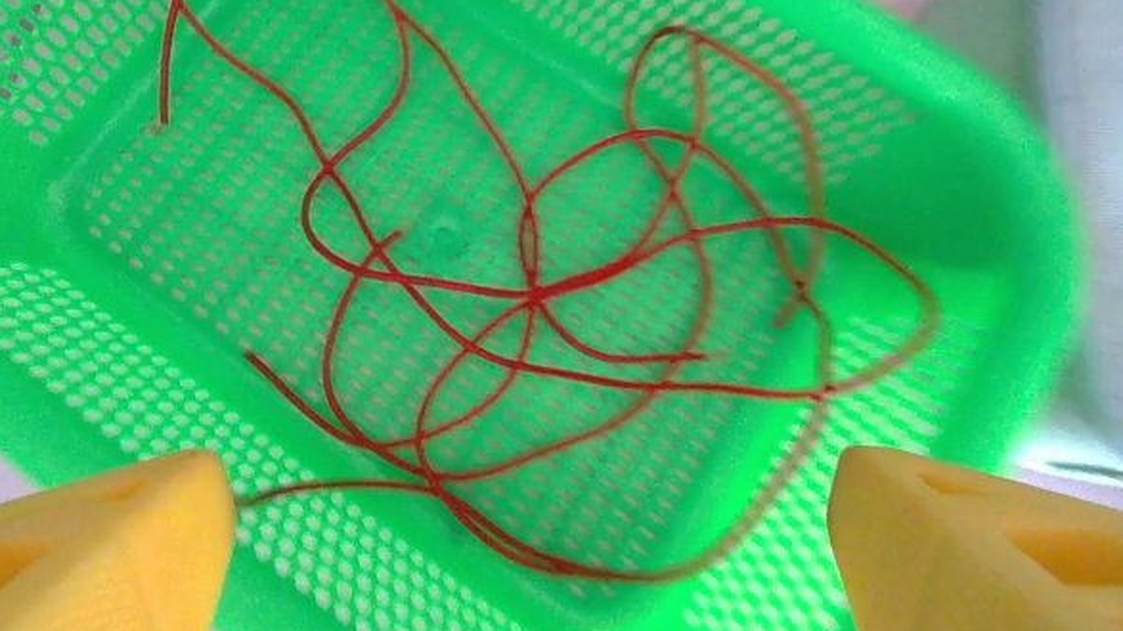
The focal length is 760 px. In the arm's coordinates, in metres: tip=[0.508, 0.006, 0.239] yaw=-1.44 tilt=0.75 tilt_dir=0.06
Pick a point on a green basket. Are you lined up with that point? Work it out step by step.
Green basket: pixel (98, 259)
Spot straight below the gripper: (495, 458)
Error right in the image ~ -0.164 m
Error up in the image ~ 0.080 m
Image right, in the arm's axes = (cos(yaw), sin(yaw)) = (cos(-1.44), sin(-1.44)) = (0.130, -0.991)
Image up, in the arm's axes = (-sin(yaw), cos(yaw)) = (0.991, 0.130)
Move = error right * image right + error up * image up = -0.164 * (0.130, -0.991) + 0.080 * (0.991, 0.130) = (0.058, 0.173) m
Goal = tip + move = (0.508, 0.006) + (0.058, 0.173) = (0.566, 0.179) m
Length of the move = sqrt(0.058**2 + 0.173**2) = 0.182 m
Lined up (within 0.02 m)? 0.182 >= 0.02, so no
